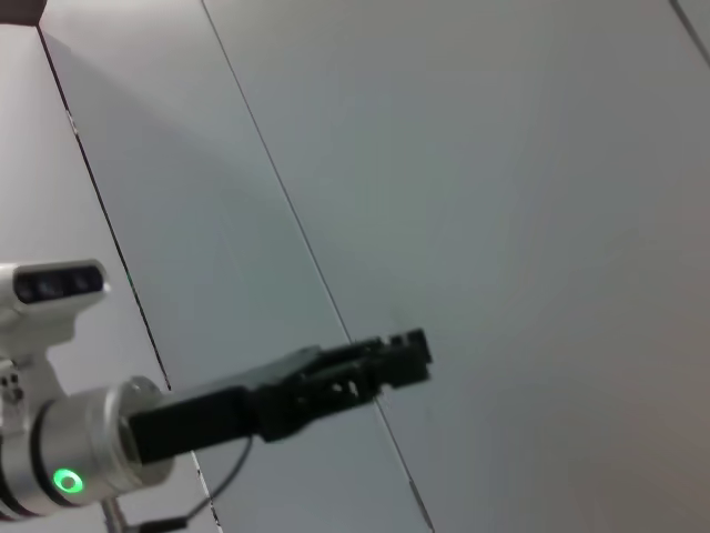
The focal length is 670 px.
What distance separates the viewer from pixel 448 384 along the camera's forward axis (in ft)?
1.981

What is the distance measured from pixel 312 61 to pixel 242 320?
32.3 cm

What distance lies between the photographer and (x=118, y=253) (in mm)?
1020

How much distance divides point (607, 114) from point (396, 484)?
403 mm

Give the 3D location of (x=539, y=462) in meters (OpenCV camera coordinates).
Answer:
(0.144, 0.158, 0.550)

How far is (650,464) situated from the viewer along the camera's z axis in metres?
0.488

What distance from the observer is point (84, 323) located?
945 millimetres

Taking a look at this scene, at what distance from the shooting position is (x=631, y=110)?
45.7cm

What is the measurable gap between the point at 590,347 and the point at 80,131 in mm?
869

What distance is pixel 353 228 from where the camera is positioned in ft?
2.163

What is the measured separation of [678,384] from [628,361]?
0.117 feet

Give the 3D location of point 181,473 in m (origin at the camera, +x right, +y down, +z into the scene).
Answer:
(-0.250, 0.284, 0.934)

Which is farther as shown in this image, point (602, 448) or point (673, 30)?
point (602, 448)

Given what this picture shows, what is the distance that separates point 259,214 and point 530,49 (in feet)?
1.220

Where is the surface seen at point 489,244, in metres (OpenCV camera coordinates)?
(0.104, -0.019, 0.551)

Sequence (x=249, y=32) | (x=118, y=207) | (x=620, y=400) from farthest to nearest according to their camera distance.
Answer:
(x=118, y=207) > (x=249, y=32) > (x=620, y=400)

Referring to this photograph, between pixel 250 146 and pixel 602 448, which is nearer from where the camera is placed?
pixel 602 448

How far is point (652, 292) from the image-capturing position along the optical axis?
46.8 centimetres

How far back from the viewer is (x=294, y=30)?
0.676 metres

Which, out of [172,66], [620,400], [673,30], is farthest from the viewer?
[172,66]

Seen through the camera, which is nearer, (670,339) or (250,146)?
(670,339)

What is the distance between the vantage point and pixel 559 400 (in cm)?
52.9

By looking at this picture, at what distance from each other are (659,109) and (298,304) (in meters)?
0.419
